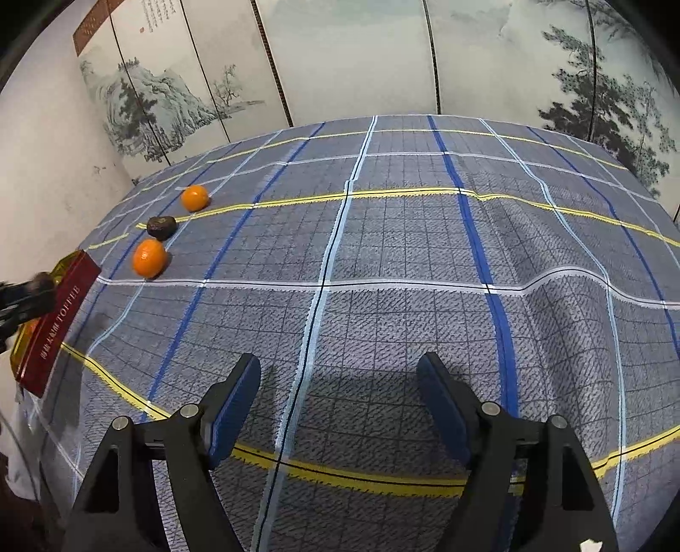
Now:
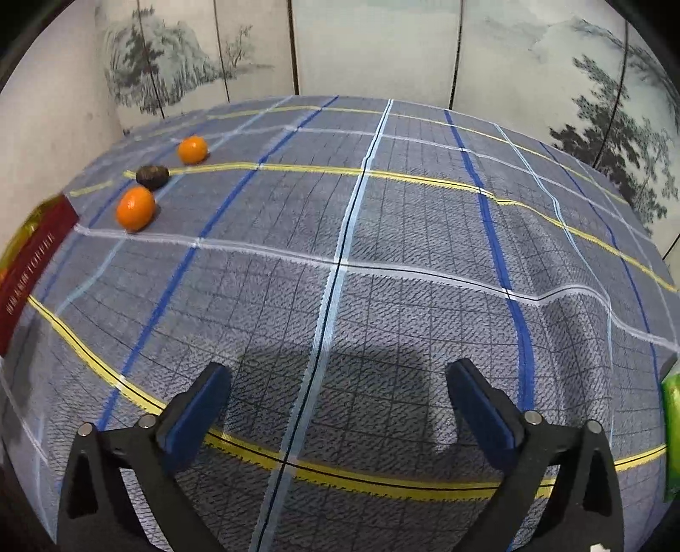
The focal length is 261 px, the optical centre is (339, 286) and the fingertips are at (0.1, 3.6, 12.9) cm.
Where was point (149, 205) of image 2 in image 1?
[160, 254]
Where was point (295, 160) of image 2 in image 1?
[285, 194]
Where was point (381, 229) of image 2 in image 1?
[361, 247]
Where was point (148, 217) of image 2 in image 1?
[160, 265]
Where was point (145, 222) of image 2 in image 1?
[159, 270]
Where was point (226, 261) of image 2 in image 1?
[228, 297]
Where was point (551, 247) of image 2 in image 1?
[534, 233]
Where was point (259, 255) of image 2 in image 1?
[255, 289]
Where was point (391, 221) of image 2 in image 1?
[371, 238]
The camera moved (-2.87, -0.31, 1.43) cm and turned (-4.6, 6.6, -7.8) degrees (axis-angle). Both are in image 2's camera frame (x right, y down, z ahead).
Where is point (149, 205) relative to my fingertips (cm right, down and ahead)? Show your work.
In image 1: (160, 254)
Lens distortion: too large to triangulate
Depth by eye ≈ 17.2 cm
Right of the camera ≈ -16.3 cm
Down from the camera ≈ -7.0 cm
From the fingertips = (right, down, depth) − fingertips = (-16.3, -7.0, 17.2) − (0.1, 3.6, 12.9) = (-16.4, -10.6, 4.3) cm
Between the fingers? no
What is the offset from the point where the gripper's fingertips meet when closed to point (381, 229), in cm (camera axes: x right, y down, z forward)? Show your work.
In image 1: (361, 247)
Lens distortion: small
Corrected for the turn = (361, 247) rotated by (4.6, -6.6, 7.8) degrees = (338, 227)
Shift in x = 338 − 381 = -43 px
Pixels from centre = 338 − 339 = -1 px
Depth = (focal length × move right − pixels from centre × move ahead) ÷ shift = (261 × (-2.87) − (-1) × 1.43) ÷ (-43) = (-749.07 − (-1.43)) ÷ (-43) = -747.64 ÷ (-43) = 17.4 cm
Right of the camera = (x − centre x) × depth ÷ focal length = (381 − 339) × 17.4 ÷ 261 = 2.8 cm
Down from the camera = (y − centre y) × depth ÷ focal length = (229 − 286) × 17.4 ÷ 261 = -3.8 cm
From the fingertips = (right, down, depth) − fingertips = (2.8, -3.8, 17.4) − (0.1, 3.6, 12.9) = (2.7, -7.4, 4.5) cm
Between the fingers? no
